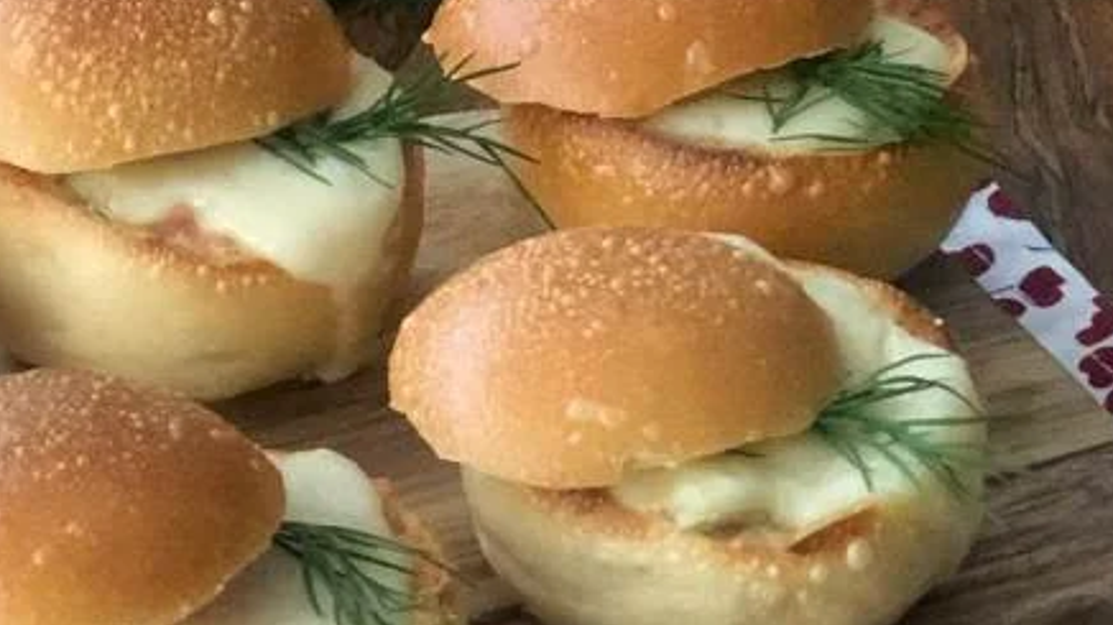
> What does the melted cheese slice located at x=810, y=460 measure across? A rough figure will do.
4 centimetres
